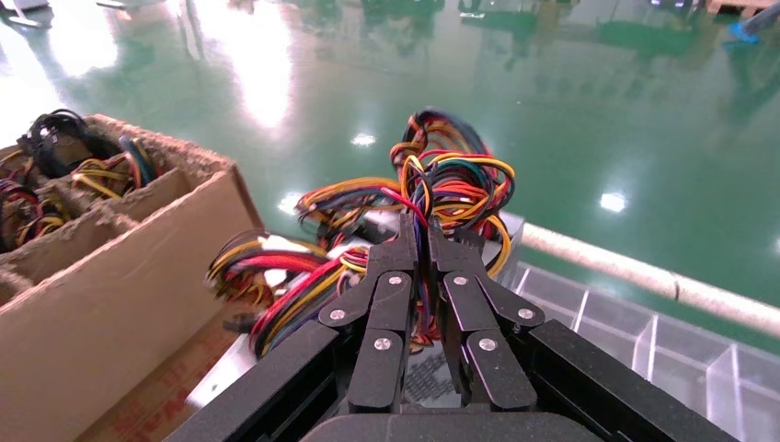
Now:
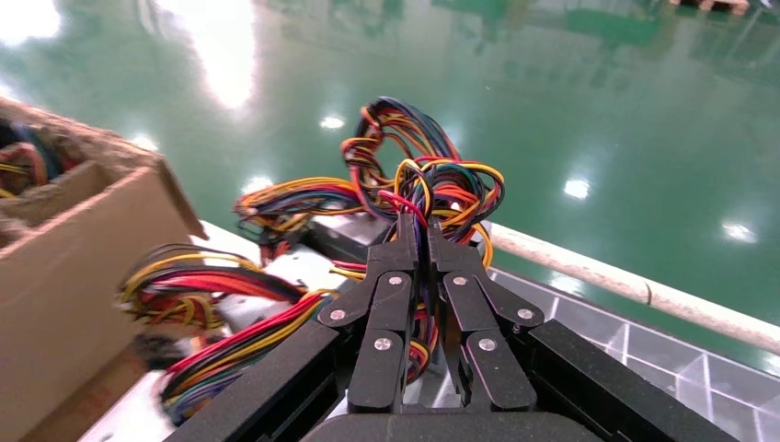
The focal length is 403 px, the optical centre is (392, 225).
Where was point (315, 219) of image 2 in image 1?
[365, 215]
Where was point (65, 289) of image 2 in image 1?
[161, 272]
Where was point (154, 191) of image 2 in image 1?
[230, 191]
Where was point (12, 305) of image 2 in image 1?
[124, 281]
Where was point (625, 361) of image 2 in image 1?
[653, 355]
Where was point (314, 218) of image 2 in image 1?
[365, 214]
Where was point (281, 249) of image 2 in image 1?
[336, 240]
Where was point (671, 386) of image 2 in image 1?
[702, 378]
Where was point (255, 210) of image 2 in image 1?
[315, 206]
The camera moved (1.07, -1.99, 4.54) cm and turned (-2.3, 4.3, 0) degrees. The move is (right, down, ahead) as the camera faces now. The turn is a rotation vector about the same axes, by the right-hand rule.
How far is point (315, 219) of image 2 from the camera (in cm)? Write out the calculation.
In image 1: (365, 215)
Lens distortion: small
With the camera's turn undone = (365, 215) rotated by (2.3, -4.3, 0) degrees = (334, 199)
Disparity in y = 199 − 219 = -20 px
Pixels from centre = 199 − 225 = -26 px
Depth = (focal length × move down − pixels from centre × move ahead) / disparity = (403 × (-1.99) − (-26) × 4.54) / (-20) = (-801.97 − (-118.04)) / (-20) = -683.93 / (-20) = 34.2 cm
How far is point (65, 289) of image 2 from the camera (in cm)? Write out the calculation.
In image 1: (161, 272)
Lens distortion: small
With the camera's turn undone = (161, 272) rotated by (2.3, -4.3, 0) degrees = (120, 258)
Disparity in x = 120 − 65 = 55 px
Pixels from centre = 120 − 392 = -272 px
Depth = (focal length × move right − pixels from centre × move ahead) / disparity = (403 × 1.07 − (-272) × 4.54) / 55 = (431.21 − (-1234.88)) / 55 = 1666.09 / 55 = 30.3 cm
